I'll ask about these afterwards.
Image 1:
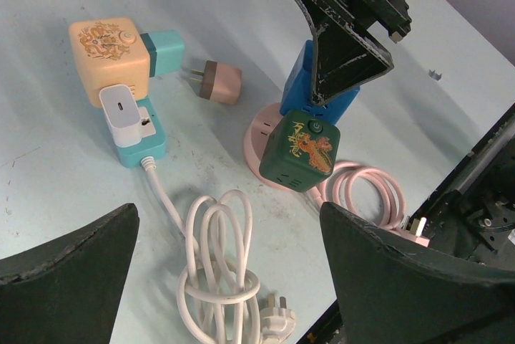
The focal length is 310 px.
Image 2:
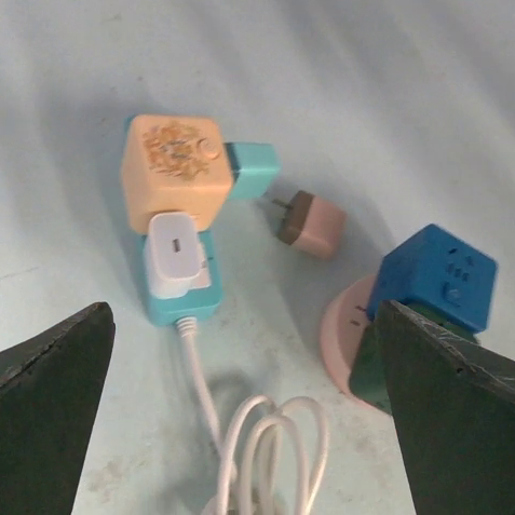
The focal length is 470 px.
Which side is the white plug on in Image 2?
Left

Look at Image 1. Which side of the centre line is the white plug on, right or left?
Left

